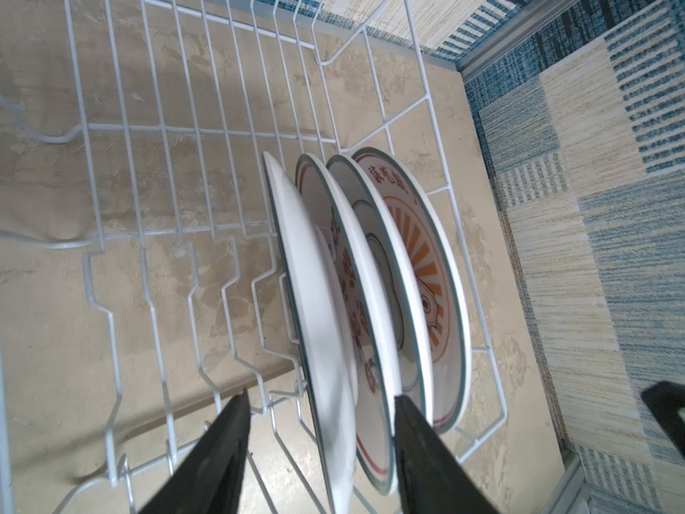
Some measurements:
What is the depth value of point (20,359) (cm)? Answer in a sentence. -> The z-distance from the camera to point (20,359) is 17.2 centimeters.
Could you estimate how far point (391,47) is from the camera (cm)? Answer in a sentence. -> Point (391,47) is at a depth of 46.4 centimeters.
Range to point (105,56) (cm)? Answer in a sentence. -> In this image, the depth of point (105,56) is roughly 22.3 centimeters.
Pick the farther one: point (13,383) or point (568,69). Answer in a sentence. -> Of point (13,383) and point (568,69), the more remote from the camera is point (568,69).
